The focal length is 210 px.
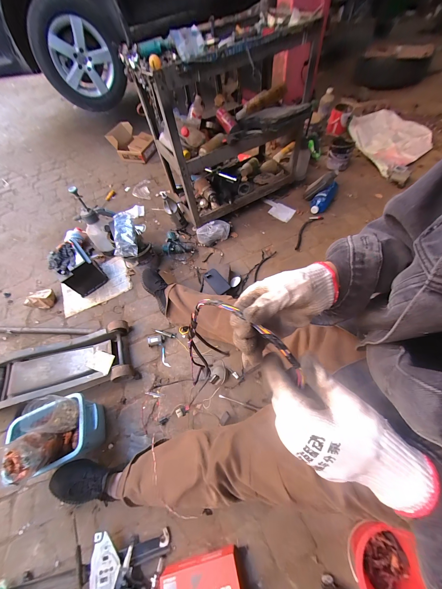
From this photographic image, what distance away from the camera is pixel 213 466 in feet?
1.609

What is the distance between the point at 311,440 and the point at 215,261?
101.8cm

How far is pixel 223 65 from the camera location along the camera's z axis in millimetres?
722

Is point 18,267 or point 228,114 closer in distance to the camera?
point 228,114

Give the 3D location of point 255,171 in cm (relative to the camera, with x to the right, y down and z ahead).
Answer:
(21.0, -76.3, 131.1)

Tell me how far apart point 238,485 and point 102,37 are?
76.06 inches

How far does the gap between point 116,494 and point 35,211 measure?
66.25 inches

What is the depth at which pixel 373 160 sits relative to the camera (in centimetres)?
153.2

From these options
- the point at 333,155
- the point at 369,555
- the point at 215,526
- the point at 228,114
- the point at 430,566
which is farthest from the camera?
the point at 333,155

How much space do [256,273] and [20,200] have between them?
173.9 cm

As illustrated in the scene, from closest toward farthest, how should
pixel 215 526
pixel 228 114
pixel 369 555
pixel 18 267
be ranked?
pixel 369 555 < pixel 215 526 < pixel 228 114 < pixel 18 267

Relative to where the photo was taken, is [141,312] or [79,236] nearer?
[141,312]

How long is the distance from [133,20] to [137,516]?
2.340 metres

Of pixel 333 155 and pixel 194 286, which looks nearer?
pixel 194 286

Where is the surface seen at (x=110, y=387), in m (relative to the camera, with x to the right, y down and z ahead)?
(-0.458, 0.388, 0.880)

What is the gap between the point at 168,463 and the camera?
0.591m

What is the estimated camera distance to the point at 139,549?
628mm

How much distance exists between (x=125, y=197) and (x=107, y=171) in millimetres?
311

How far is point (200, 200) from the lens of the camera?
117.8 cm

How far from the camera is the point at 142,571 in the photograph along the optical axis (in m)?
0.615

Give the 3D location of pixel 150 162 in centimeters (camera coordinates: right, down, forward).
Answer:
(-52.7, -98.4, 158.1)

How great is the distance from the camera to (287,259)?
3.732 ft

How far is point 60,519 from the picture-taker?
70.0cm
